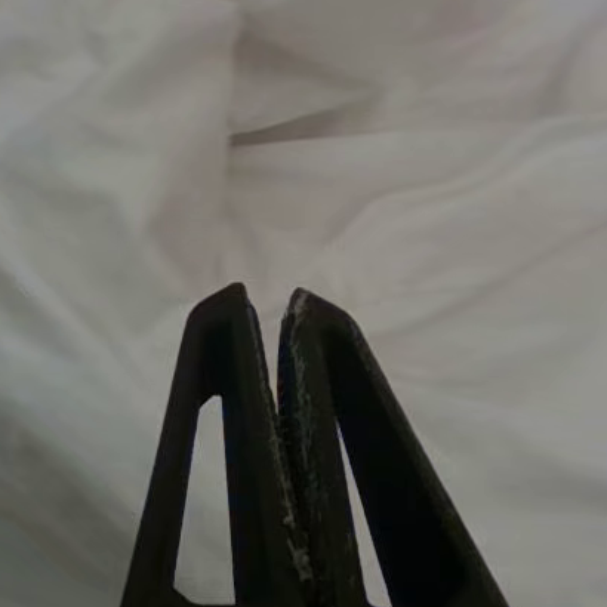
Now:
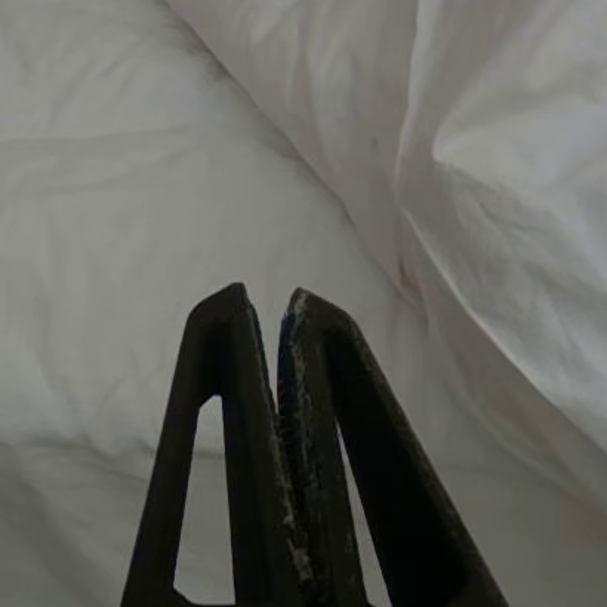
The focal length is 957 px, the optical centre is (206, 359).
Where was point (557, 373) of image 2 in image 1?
out of view
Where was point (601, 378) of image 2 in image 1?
[4, 354]
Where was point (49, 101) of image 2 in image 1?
out of view
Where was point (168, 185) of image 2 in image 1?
out of view
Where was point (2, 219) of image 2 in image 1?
out of view
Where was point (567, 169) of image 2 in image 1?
out of view
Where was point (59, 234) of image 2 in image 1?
out of view
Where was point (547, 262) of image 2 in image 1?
out of view
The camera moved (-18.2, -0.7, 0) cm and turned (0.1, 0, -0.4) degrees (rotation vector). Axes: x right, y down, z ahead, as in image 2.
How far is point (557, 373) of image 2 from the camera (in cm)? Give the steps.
Same point in image 1: out of view, so can't triangulate
Depth ≈ 29.5 cm
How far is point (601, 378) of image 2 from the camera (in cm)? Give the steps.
Same point in image 1: (4, 354)
Lens distortion: small
Corrected for the turn = (4, 354) rotated by (-0.1, 0, 0.4) degrees = (4, 354)
Disparity in x = 4 - 601 = -597 px
Pixels from centre = 4 - 206 = -202 px
Depth = (focal length · move right - pixels from centre · move ahead) / disparity = (957 · (-18.2) - (-202) · 0) / (-597) = (-17417.4 - 0) / (-597) = -17417.4 / (-597) = 29.2 cm
